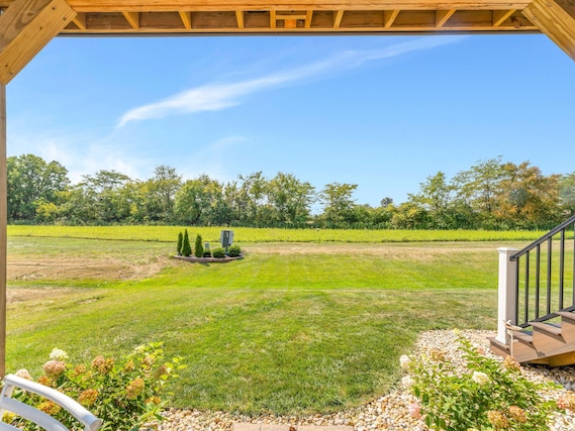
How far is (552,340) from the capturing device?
195 centimetres

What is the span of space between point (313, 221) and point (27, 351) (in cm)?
294

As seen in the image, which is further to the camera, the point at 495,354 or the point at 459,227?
the point at 459,227

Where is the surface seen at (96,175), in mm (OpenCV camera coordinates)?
(-2063, -436, 2841)

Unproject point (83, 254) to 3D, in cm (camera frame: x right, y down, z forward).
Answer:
(-218, 42, 280)

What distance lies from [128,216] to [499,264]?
3.68 m

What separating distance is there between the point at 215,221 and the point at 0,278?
1927mm

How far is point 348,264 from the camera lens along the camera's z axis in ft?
10.0

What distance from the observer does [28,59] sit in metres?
1.16

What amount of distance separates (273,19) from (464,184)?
2.60 m

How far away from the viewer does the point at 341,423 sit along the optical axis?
1706 mm

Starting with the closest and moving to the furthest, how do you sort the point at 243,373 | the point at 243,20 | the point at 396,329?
the point at 243,20 → the point at 243,373 → the point at 396,329

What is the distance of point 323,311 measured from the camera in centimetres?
280

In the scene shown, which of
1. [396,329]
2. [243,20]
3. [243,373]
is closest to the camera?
[243,20]

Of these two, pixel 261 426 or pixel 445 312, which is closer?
pixel 261 426

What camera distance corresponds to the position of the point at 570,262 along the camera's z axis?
297 centimetres

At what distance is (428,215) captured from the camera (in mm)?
3088

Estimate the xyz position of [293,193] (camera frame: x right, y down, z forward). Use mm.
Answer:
(59, -251, 3055)

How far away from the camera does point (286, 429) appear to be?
5.23 feet

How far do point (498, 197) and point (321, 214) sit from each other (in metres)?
1.86

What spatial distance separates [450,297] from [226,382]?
8.05 ft

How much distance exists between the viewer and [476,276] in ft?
9.99

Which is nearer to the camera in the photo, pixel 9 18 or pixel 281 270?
pixel 9 18
